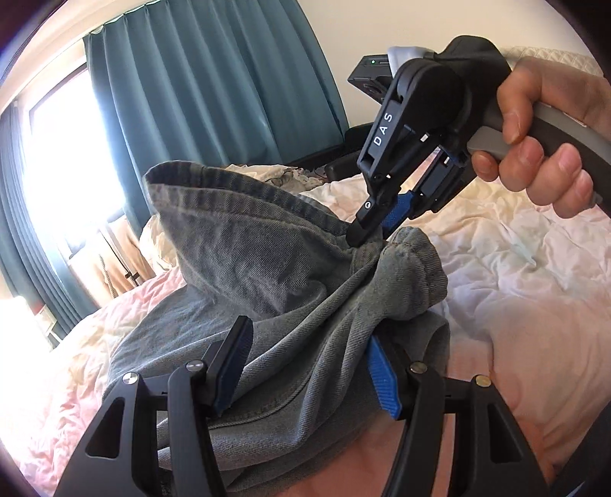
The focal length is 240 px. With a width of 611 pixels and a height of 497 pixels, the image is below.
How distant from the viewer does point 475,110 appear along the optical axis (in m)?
0.081

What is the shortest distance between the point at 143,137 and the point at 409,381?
1.610 m

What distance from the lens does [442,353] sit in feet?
0.455

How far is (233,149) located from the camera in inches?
52.97

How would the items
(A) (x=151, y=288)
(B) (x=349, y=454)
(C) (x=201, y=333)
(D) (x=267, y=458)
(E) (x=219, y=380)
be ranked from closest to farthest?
(E) (x=219, y=380)
(D) (x=267, y=458)
(B) (x=349, y=454)
(C) (x=201, y=333)
(A) (x=151, y=288)

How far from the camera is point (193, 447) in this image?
4.0cm

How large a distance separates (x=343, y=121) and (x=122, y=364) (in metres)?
1.982

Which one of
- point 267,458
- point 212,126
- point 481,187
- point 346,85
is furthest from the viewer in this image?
point 346,85

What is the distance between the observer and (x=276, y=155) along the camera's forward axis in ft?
4.730

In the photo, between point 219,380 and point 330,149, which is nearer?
point 219,380

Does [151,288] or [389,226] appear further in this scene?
[151,288]

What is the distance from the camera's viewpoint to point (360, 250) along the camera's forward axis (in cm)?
18.0

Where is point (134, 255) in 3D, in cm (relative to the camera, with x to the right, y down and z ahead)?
(-107.2, -4.0, 119.5)

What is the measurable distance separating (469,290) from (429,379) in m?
0.222

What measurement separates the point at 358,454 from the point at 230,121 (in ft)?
5.366

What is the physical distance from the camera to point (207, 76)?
1070mm

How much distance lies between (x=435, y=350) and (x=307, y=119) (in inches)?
69.67

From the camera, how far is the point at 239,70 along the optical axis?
1.123 metres

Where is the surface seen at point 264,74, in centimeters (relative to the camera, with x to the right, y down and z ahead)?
(-27.6, -130.4, 122.8)

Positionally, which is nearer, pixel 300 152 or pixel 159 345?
pixel 159 345

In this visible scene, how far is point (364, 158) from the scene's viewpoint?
131mm

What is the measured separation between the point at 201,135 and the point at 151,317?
54.39 inches

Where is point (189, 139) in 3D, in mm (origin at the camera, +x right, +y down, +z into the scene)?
(-713, -760, 1182)
